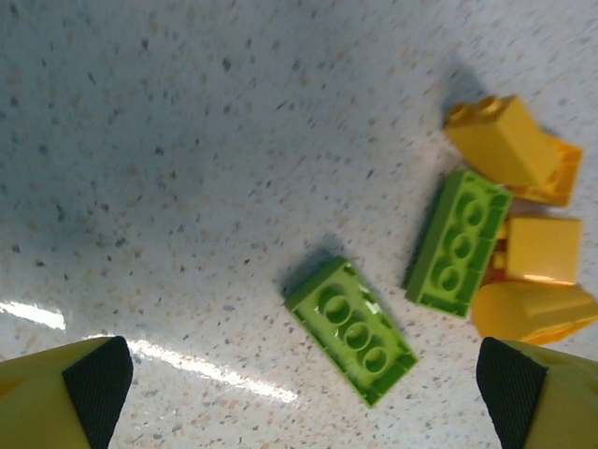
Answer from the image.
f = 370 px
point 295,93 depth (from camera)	14.3 centimetres
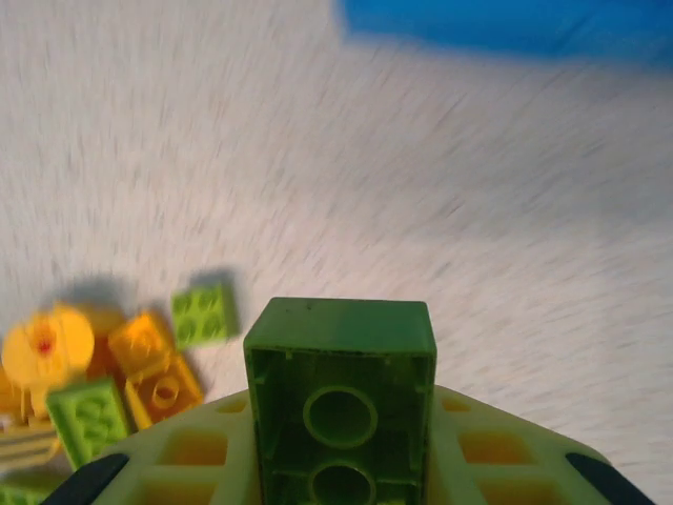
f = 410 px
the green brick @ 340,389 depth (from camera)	6.9 centimetres
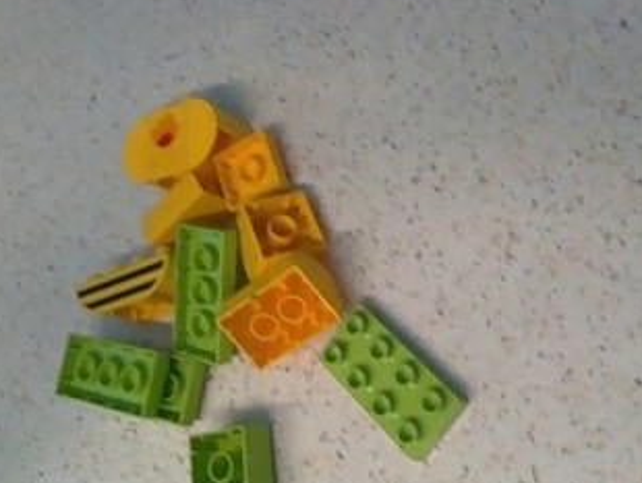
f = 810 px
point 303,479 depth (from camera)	36.5 centimetres
